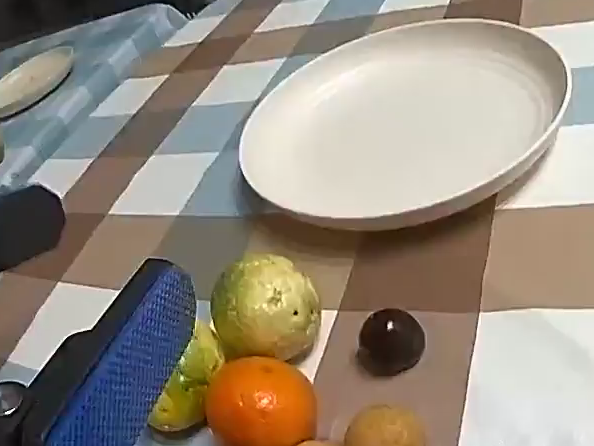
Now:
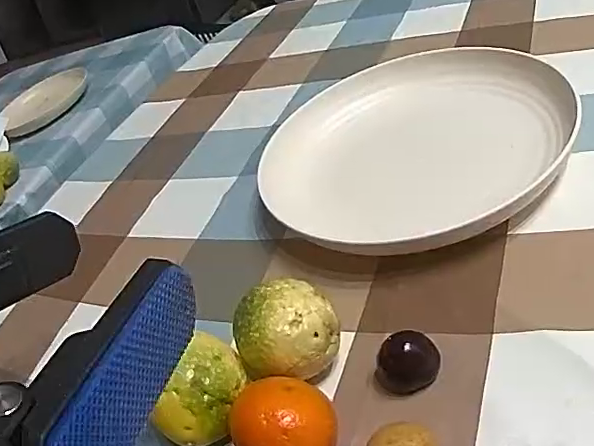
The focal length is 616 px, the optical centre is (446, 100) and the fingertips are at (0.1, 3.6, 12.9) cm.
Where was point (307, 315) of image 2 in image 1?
[286, 292]
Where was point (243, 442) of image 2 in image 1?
[220, 425]
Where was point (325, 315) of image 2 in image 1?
[305, 292]
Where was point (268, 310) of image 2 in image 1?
[246, 288]
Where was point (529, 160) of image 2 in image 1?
[517, 134]
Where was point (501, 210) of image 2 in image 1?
[488, 184]
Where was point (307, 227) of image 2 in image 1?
[289, 202]
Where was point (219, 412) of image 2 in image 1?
[195, 393]
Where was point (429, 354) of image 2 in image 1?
[413, 333]
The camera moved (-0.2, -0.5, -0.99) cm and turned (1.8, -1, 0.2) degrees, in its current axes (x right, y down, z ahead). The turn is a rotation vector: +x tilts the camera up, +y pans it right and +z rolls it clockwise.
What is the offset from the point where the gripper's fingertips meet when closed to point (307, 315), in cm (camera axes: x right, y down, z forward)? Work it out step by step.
In image 1: (286, 292)
Lens distortion: too large to triangulate
Estimated depth ≈ 23.8 cm
Right of the camera ≈ -5.7 cm
Down from the camera ≈ 8.8 cm
From the fingertips = (right, down, depth) − fingertips = (-5.7, 8.8, 23.8) − (0.1, 3.6, 12.9) = (-5.8, 5.2, 10.9) cm
Would the fingertips close on that exact spot? no
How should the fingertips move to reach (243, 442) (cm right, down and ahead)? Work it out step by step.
In image 1: (220, 425)
Lens distortion: too large to triangulate
Estimated depth ≈ 19.6 cm
Right of the camera ≈ -7.6 cm
Down from the camera ≈ 12.8 cm
From the fingertips = (right, down, depth) − fingertips = (-7.6, 12.8, 19.6) − (0.1, 3.6, 12.9) = (-7.7, 9.2, 6.7) cm
Would the fingertips close on that exact spot? no
